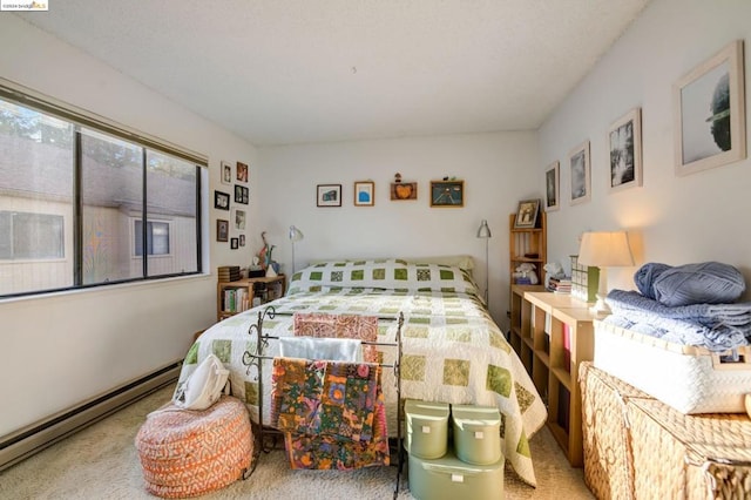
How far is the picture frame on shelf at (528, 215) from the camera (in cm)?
338.3
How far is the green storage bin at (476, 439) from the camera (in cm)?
138.9
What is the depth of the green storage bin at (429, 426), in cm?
143.2
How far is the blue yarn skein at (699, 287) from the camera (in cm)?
109.4
